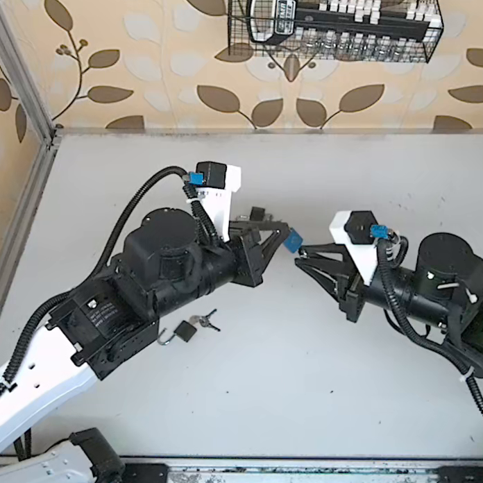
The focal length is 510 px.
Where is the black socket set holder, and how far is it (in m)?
(275, 12), 0.858 m
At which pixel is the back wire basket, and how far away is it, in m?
(289, 1), 0.840 m
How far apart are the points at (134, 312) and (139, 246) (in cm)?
7.7
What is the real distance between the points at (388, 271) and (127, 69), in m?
0.769
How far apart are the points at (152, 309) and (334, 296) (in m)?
0.255
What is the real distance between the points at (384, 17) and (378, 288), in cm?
45.5
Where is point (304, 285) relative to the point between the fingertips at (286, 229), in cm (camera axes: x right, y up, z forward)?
2.6, -7.7, 2.0
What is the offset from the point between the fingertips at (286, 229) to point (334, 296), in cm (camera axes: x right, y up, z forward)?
6.2, -8.7, 0.1
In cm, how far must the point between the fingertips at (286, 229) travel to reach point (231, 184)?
10.8
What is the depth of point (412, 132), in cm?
126.6
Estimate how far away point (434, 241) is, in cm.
56.6
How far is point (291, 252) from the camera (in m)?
0.667
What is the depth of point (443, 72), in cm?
113.9
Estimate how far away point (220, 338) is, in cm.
91.6
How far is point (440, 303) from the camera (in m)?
0.570
